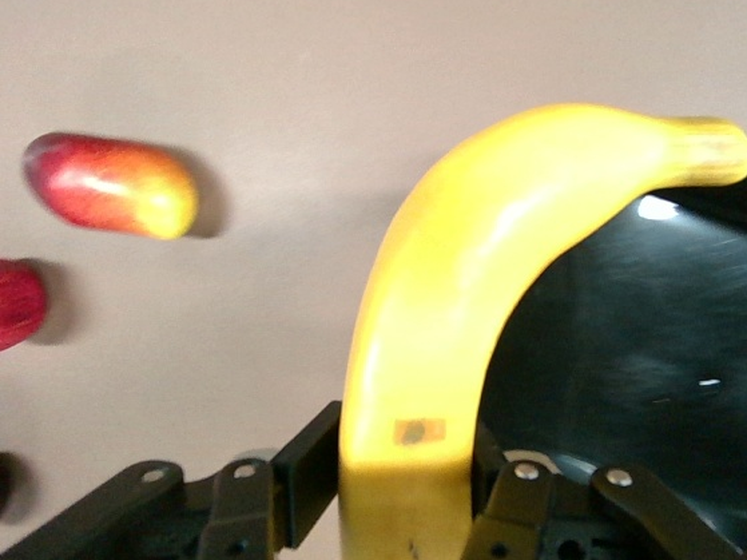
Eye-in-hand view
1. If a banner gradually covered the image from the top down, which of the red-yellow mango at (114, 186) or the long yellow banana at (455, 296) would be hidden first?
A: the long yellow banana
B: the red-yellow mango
B
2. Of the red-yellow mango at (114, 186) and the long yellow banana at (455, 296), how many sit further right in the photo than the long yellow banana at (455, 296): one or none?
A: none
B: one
A
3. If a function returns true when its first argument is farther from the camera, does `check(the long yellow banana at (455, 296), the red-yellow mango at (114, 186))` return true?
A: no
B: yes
A
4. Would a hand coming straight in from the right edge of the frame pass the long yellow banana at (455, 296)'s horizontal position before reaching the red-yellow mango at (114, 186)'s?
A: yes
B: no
A
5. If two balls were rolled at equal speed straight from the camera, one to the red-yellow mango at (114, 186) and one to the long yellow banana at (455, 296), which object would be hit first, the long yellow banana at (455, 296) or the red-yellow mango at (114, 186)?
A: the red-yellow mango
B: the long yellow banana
B
